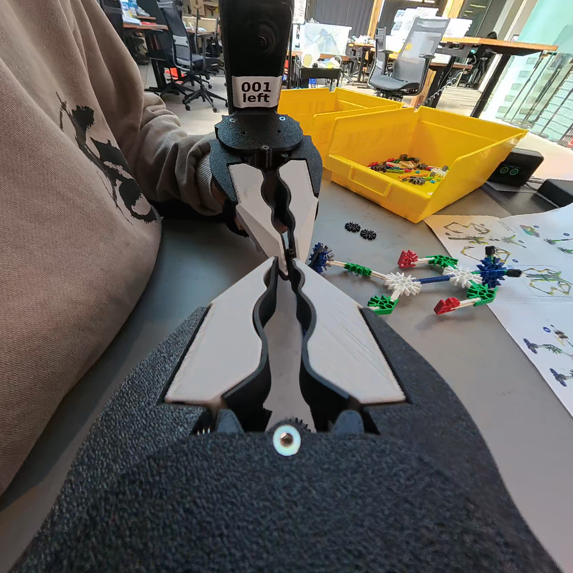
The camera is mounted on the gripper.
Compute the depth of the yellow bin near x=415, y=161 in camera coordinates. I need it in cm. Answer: 57
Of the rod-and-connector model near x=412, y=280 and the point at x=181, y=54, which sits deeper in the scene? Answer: point at x=181, y=54
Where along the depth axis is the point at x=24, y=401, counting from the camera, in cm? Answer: 14
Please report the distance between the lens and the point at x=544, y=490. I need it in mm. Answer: 157
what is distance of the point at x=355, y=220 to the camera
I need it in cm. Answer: 38
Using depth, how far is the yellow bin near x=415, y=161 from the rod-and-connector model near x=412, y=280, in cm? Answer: 44
